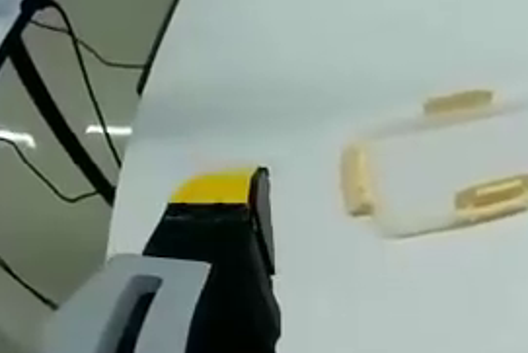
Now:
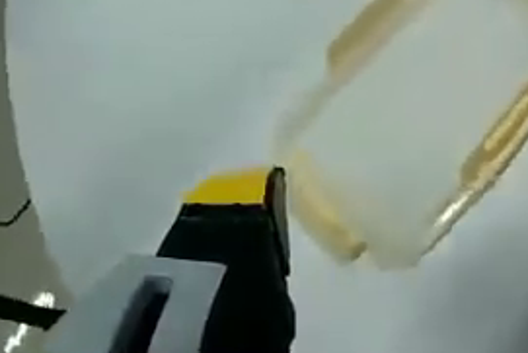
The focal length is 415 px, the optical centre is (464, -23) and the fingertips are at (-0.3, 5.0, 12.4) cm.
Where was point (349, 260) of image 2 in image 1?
[356, 214]
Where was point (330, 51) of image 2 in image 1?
[425, 104]
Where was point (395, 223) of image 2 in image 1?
[399, 209]
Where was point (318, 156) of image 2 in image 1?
[379, 152]
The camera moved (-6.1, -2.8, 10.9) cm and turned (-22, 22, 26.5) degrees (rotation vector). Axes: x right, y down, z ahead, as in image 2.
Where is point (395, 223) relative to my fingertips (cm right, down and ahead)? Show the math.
Match in image 1: (399, 209)
Lens distortion: large, but it has little effect on this depth
Corrected for the turn = (399, 209) rotated by (22, -22, -26.5) degrees = (320, 84)
Shift in y = 84 - 223 = -139 px
Pixels from centre = 84 - (-23) = 107 px
Depth = (focal length · move down - pixels from centre · move ahead) / shift = (415 · (-2.8) - 107 · 10.9) / (-139) = (-1162 - 1166.3) / (-139) = -2328.3 / (-139) = 16.8 cm
Right of the camera ≈ -3.3 cm
Down from the camera ≈ 11.5 cm
Offset = (right, down, depth) - fingertips = (-3.3, 11.5, 16.8) - (-0.3, 5.0, 12.4) = (-3.0, 6.5, 4.4) cm
Between the fingers? no
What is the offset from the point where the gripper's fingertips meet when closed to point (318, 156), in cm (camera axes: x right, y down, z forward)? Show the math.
Match in image 1: (379, 152)
Lens distortion: large, but it has little effect on this depth
Corrected for the turn = (379, 152) rotated by (22, -22, -26.5) degrees = (272, 54)
Shift in y = 54 - 156 = -102 px
Pixels from centre = 54 - (-23) = 77 px
Depth = (focal length · move down - pixels from centre · move ahead) / shift = (415 · (-2.8) - 77 · 10.9) / (-102) = (-1162 - 839.3) / (-102) = -2001.3 / (-102) = 19.6 cm
Right of the camera ≈ -7.8 cm
Down from the camera ≈ 9.5 cm
Offset = (right, down, depth) - fingertips = (-7.8, 9.5, 19.6) - (-0.3, 5.0, 12.4) = (-7.5, 4.5, 7.2) cm
Between the fingers? no
